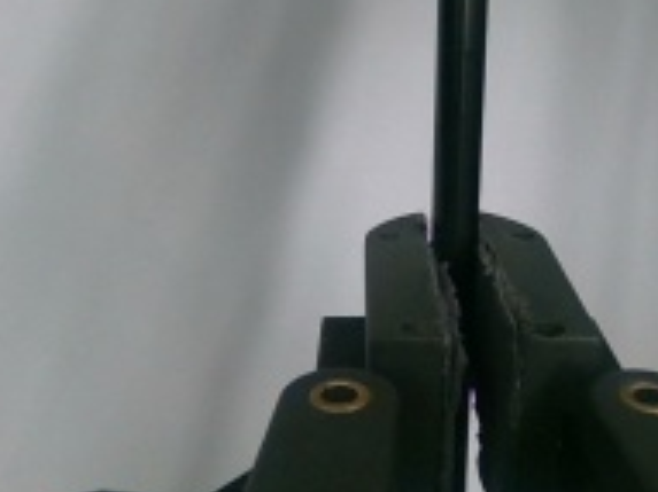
<question>What's the as-the-crow-flies distance from the makeup brush at (x=456, y=60) to point (x=580, y=177) in centimetres?</question>
<answer>12.5 cm</answer>
<question>Range to the makeup brush at (x=456, y=60) in centimetres?</question>
<answer>9.0 cm</answer>
<question>Which lies at a shorter distance from the camera: point (x=635, y=376) or point (x=56, y=407)?</question>
<answer>Point (x=635, y=376)</answer>
<question>how far away is point (x=201, y=125) from the camera in this shot
Measure in centimetres.</question>
<answer>21.4 cm</answer>
<question>Tell me how far into the scene point (x=563, y=208) sits, measured from the camera. Measure in centimetres.</question>
<answer>19.9 cm</answer>
<question>quick check: point (x=384, y=418) or point (x=649, y=332) closer to cam?</question>
<answer>Point (x=384, y=418)</answer>
<question>How far from the camera would you say point (x=580, y=177) is in centimetres?</question>
<answer>20.3 cm</answer>
<question>How far are point (x=56, y=407) and point (x=563, y=208) from each other in centimetres?</question>
<answer>13.8 cm</answer>
